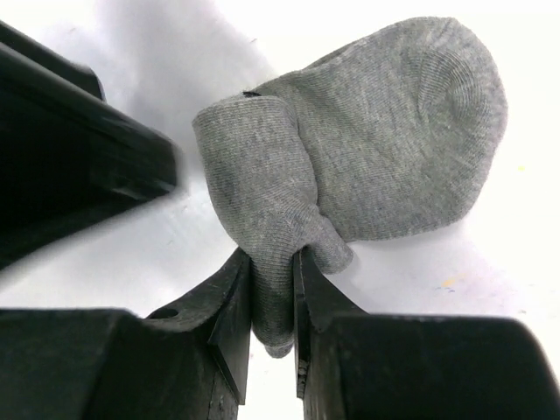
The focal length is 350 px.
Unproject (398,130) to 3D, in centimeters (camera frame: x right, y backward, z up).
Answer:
(4.2, -13.0, 2.9)

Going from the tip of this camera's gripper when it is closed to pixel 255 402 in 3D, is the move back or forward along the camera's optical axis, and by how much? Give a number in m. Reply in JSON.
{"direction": "forward", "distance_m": 0.033}

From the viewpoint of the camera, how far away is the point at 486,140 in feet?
0.399

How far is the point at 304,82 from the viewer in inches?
5.20

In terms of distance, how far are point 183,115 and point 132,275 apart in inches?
3.43

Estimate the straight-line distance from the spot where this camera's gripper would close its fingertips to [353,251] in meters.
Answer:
0.037

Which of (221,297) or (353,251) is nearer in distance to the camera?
(221,297)

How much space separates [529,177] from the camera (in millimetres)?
142

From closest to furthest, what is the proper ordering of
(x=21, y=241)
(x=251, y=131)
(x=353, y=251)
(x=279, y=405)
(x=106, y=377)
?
(x=106, y=377), (x=21, y=241), (x=251, y=131), (x=353, y=251), (x=279, y=405)

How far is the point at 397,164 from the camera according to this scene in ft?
0.438

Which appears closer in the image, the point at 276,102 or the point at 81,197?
the point at 81,197

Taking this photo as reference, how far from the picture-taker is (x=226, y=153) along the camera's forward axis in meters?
0.118

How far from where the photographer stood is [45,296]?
0.190 meters

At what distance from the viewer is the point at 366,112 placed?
130 mm

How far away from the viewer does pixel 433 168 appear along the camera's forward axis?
13.1 cm

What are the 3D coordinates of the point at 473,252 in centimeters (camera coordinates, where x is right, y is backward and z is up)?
(8.2, -15.1, -2.0)

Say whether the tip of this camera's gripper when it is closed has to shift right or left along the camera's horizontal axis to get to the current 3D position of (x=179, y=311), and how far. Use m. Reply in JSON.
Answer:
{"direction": "left", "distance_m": 0.018}

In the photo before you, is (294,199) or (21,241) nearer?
(21,241)

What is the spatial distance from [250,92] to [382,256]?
92 mm

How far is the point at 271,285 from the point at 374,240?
0.052 m

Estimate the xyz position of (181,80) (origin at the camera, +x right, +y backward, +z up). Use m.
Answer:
(-0.049, -0.157, 0.058)

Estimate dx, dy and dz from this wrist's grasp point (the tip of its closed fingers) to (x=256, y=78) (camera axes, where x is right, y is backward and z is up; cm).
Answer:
(-0.8, -0.3, 7.6)

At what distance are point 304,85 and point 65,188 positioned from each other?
9.6cm

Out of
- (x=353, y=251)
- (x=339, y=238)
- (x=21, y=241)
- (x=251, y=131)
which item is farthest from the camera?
(x=353, y=251)

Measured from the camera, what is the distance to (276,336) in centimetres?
12.4

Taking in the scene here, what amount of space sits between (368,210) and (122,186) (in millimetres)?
97

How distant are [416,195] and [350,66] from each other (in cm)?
5.5
